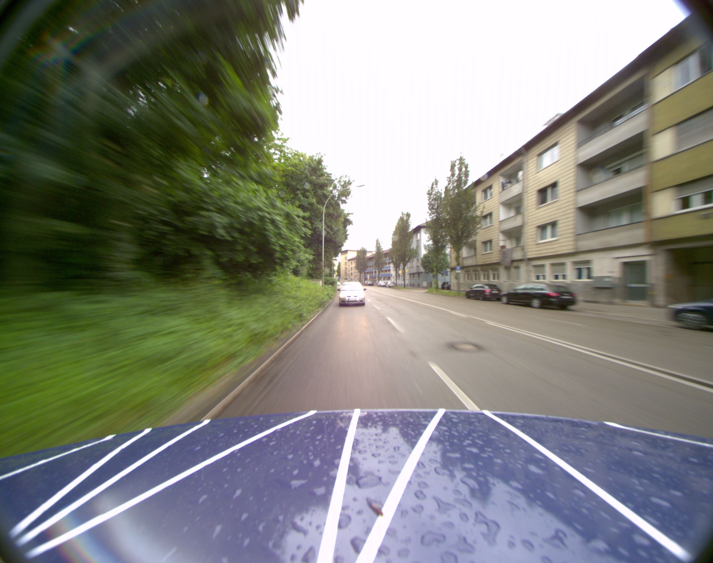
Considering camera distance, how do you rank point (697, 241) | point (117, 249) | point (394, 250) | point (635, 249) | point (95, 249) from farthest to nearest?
1. point (394, 250)
2. point (635, 249)
3. point (697, 241)
4. point (117, 249)
5. point (95, 249)

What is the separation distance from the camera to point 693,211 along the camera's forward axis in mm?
12755

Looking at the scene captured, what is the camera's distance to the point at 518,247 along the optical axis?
81.1ft

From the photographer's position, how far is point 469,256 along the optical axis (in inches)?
1297

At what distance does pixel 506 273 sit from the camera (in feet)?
81.7

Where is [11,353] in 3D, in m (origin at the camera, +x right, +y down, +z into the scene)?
(-3.68, 0.74, 2.66)

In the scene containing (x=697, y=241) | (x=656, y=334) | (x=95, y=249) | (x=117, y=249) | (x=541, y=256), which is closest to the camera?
(x=95, y=249)

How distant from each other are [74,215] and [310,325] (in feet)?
21.6

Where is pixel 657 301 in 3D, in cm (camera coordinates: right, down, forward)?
(1529, 91, 1279)

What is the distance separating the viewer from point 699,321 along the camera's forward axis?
26.4 ft

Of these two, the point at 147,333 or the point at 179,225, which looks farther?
the point at 179,225

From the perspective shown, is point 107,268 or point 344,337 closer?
point 107,268

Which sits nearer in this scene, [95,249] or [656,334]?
[95,249]

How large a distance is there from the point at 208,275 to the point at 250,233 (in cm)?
185

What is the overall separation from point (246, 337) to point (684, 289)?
67.2 feet

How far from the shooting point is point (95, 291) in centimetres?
456

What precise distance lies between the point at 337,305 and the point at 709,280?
63.5 ft

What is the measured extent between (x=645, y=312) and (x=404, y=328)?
1408 cm

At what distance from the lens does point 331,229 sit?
36.2 metres

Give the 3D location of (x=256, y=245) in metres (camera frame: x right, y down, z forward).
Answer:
(-3.33, -1.26, 8.21)

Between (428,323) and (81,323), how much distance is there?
9801 millimetres

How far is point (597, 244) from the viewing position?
15594 mm

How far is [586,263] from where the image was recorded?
1657cm
